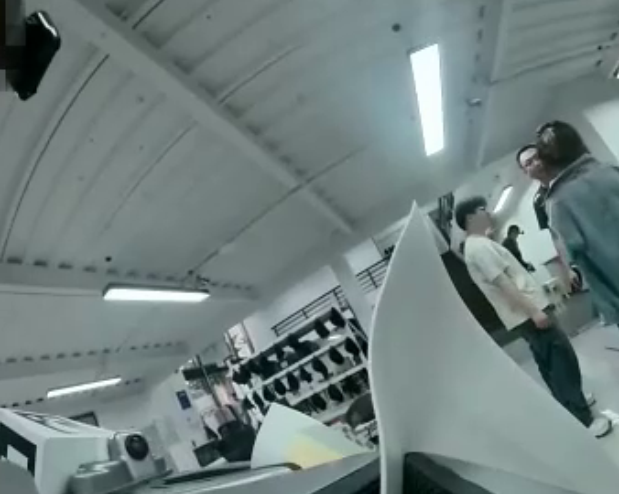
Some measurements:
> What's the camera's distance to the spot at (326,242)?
4.398 m or so.
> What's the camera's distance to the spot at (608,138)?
2.104 m or so.
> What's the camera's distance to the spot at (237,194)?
2.824 m or so.
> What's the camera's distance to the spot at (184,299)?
3.215 m or so.
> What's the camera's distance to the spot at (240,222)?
3.197 m or so.
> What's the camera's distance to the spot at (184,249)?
3.147 m or so.
